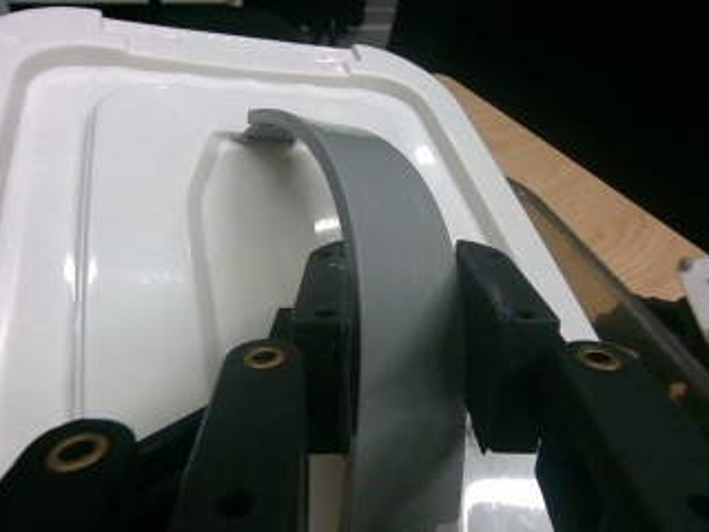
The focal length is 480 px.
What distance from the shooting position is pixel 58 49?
0.172 meters

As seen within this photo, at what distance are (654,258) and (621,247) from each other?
3.4cm

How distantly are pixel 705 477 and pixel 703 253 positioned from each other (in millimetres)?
557

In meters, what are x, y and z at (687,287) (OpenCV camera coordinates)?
(0.164, 0.010, 0.233)

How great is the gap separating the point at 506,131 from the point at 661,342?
1.338ft

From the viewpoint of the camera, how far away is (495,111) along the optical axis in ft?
2.144

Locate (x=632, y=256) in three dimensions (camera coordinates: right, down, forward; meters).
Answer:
(0.276, -0.010, 0.472)

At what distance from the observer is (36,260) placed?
113 mm

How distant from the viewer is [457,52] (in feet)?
3.984

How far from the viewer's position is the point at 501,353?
7.2 centimetres

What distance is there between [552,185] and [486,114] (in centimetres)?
15.9

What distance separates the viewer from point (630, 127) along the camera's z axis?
83.7 centimetres

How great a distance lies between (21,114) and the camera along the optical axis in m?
0.154

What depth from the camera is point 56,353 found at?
0.100m

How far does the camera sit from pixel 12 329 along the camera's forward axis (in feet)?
0.330

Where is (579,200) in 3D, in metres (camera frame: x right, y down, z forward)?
(0.249, -0.073, 0.530)

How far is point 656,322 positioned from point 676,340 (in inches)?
0.61
